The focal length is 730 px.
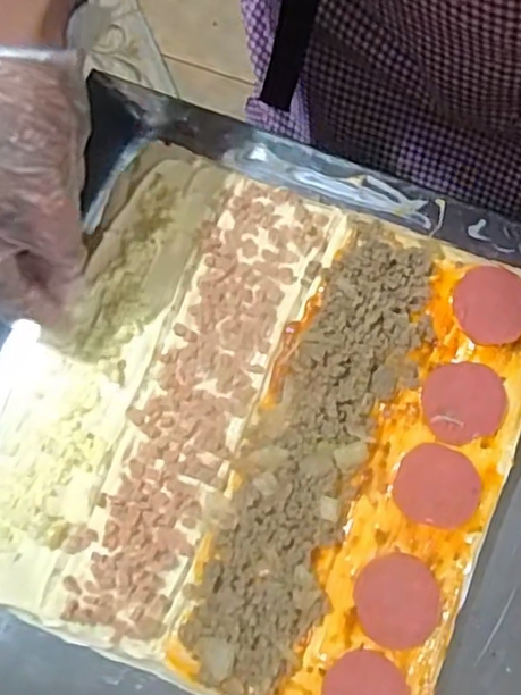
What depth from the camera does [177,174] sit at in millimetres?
417

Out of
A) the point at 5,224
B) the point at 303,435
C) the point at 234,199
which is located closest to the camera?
the point at 5,224

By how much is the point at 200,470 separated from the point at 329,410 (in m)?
0.072

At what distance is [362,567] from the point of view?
35.6cm

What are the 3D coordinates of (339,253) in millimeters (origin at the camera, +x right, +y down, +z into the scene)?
(43, -50, 389)

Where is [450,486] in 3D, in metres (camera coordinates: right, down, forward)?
(0.095, 0.070, 0.360)

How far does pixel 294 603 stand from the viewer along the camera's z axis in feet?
1.168

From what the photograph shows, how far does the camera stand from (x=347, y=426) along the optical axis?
1.202 feet

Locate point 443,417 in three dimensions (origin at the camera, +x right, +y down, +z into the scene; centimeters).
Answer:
(9.3, 3.6, 36.4)

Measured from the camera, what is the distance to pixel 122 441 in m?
0.391

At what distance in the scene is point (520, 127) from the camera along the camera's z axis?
48.2cm

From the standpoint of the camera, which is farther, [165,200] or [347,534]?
[165,200]

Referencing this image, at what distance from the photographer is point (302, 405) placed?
0.375m

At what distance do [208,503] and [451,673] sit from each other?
150 millimetres

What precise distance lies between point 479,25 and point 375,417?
0.227 metres

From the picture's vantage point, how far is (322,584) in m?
0.358

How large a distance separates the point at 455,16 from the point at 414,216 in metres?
0.113

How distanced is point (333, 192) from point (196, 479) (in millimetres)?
178

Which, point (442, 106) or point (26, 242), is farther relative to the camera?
point (442, 106)

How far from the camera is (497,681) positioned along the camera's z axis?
0.356m

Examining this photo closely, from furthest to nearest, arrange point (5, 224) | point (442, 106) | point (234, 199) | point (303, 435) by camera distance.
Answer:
point (442, 106)
point (234, 199)
point (303, 435)
point (5, 224)

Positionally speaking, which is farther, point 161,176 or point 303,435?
point 161,176

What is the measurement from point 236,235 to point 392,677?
0.237m
